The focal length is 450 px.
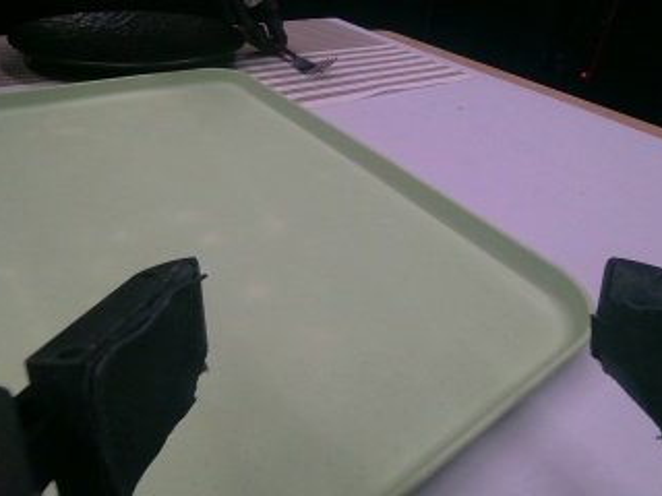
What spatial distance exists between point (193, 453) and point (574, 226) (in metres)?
0.23

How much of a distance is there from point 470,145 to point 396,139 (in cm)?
5.7

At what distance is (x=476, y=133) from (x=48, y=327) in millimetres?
314

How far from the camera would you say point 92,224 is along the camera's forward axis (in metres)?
0.23

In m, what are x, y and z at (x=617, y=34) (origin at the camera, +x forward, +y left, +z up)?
(1.401, -0.937, 0.701)

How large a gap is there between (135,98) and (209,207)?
0.589 ft

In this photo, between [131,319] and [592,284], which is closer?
[131,319]

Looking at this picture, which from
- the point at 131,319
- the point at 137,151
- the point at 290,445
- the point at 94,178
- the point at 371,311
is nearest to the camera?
the point at 131,319

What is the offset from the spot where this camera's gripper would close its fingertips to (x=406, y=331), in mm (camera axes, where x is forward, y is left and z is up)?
(70, -15, -26)

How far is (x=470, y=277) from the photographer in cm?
20.9

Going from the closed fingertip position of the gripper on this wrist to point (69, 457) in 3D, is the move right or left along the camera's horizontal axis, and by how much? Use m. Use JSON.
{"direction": "left", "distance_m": 0.050}

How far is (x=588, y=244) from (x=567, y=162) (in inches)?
4.30

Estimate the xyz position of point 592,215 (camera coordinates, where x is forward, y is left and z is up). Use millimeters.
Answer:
(265, -161, 20)

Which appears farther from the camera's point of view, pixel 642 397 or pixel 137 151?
pixel 137 151

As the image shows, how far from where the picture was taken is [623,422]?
0.15 m

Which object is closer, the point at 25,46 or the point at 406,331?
the point at 406,331

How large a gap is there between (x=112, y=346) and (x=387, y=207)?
0.21 meters

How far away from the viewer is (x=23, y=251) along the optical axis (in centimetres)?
21.5

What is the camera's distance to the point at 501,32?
149.6 cm

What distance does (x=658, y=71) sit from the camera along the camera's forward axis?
1331 millimetres

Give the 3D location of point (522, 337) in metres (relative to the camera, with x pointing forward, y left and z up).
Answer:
(0.181, -0.079, -0.037)

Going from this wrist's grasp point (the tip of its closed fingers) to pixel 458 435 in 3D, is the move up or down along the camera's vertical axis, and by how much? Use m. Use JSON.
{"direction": "down", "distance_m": 0.052}

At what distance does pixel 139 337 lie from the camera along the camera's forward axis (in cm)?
6.7

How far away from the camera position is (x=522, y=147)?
0.34 metres

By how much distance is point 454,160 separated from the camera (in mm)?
317

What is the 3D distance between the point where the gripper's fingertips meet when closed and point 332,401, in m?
0.07

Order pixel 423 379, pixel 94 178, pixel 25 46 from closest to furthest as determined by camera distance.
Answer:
1. pixel 423 379
2. pixel 94 178
3. pixel 25 46
